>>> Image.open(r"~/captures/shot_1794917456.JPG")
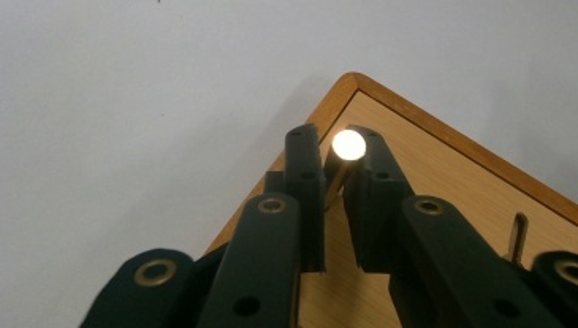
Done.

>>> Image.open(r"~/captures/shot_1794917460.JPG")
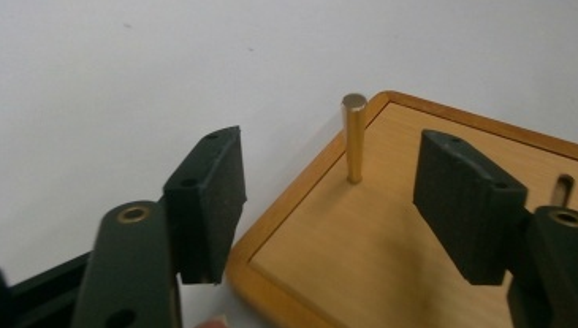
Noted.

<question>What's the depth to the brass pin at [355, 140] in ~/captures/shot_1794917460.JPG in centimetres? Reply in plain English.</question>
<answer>From the lens, the brass pin at [355, 140] in ~/captures/shot_1794917460.JPG is about 10.2 centimetres away.</answer>
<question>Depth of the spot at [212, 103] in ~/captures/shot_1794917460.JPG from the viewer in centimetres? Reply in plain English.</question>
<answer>In camera coordinates, the spot at [212, 103] in ~/captures/shot_1794917460.JPG has a depth of 17.2 centimetres.</answer>
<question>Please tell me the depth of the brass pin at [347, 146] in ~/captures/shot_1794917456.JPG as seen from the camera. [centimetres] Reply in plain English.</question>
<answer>From the lens, the brass pin at [347, 146] in ~/captures/shot_1794917456.JPG is about 9.2 centimetres away.</answer>
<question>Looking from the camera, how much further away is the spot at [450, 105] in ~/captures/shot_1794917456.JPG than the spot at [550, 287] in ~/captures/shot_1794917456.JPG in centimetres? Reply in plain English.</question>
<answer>The spot at [450, 105] in ~/captures/shot_1794917456.JPG is farther from the camera than the spot at [550, 287] in ~/captures/shot_1794917456.JPG by 12.8 centimetres.</answer>
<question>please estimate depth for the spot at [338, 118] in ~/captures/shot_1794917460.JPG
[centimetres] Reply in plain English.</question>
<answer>The spot at [338, 118] in ~/captures/shot_1794917460.JPG appears at a camera distance of 18.2 centimetres.</answer>
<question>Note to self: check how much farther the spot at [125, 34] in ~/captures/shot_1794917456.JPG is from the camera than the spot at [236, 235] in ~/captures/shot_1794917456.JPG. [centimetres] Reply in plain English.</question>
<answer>Subtracting the depth of the spot at [236, 235] in ~/captures/shot_1794917456.JPG from that of the spot at [125, 34] in ~/captures/shot_1794917456.JPG gives 7.5 centimetres.</answer>
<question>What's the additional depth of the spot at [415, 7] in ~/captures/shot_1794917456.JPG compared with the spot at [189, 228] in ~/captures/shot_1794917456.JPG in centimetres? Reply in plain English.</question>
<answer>From the viewpoint, the spot at [415, 7] in ~/captures/shot_1794917456.JPG is farther than the spot at [189, 228] in ~/captures/shot_1794917456.JPG by approximately 8.9 centimetres.</answer>
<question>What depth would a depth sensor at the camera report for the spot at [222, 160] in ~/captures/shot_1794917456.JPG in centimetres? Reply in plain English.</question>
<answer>The depth at the spot at [222, 160] in ~/captures/shot_1794917456.JPG is 13.0 centimetres.</answer>
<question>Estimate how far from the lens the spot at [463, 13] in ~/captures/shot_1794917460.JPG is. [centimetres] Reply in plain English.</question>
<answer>The picture puts the spot at [463, 13] in ~/captures/shot_1794917460.JPG at a depth of 25.4 centimetres.</answer>
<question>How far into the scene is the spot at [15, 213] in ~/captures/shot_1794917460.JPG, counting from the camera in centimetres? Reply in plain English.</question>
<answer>From the lens, the spot at [15, 213] in ~/captures/shot_1794917460.JPG is about 13.2 centimetres away.</answer>
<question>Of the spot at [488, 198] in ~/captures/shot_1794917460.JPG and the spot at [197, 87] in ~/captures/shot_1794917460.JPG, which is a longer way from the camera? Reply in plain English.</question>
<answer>Of the spot at [488, 198] in ~/captures/shot_1794917460.JPG and the spot at [197, 87] in ~/captures/shot_1794917460.JPG, the more remote from the camera is the spot at [197, 87] in ~/captures/shot_1794917460.JPG.</answer>
